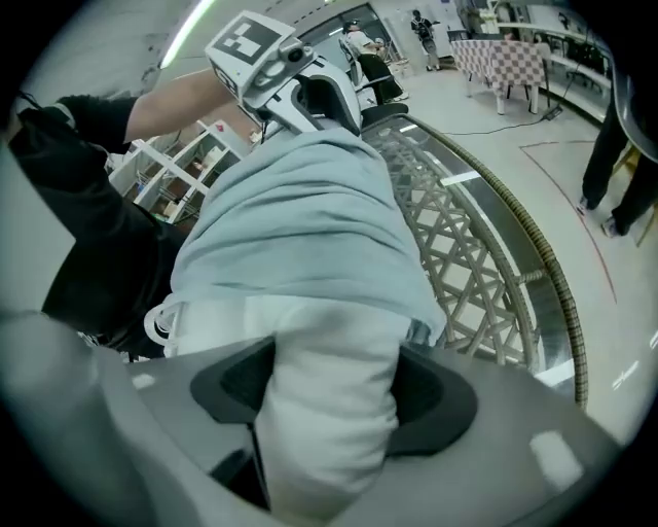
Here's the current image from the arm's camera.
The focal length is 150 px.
### By what amount is the spot at (x=428, y=156) deeper than the spot at (x=458, y=349)? (Unit: centimeters) Leave out the unit.
10.2

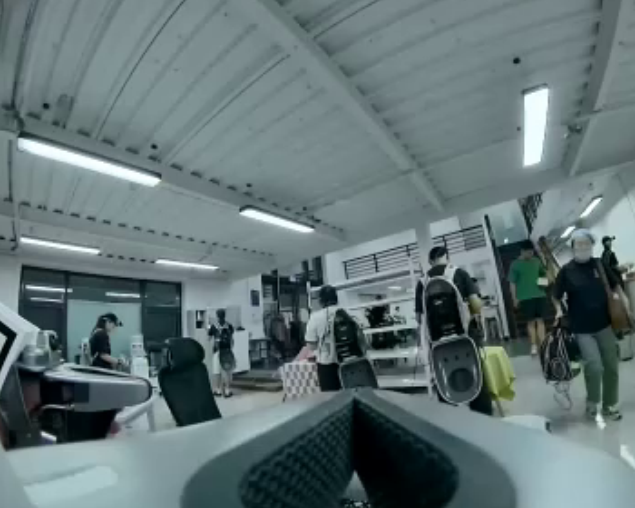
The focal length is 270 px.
### By what amount is the spot at (x=167, y=214) deeper than the spot at (x=443, y=68)? (Unit: centimeters) Leave out the unit.
197.4

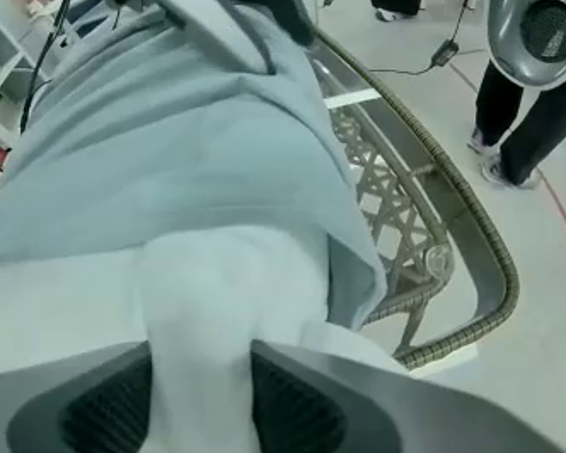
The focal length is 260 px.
### By what amount is the spot at (x=370, y=17) deeper than the spot at (x=384, y=142)? (Unit: centimeters) Leave out the unit.
128.4

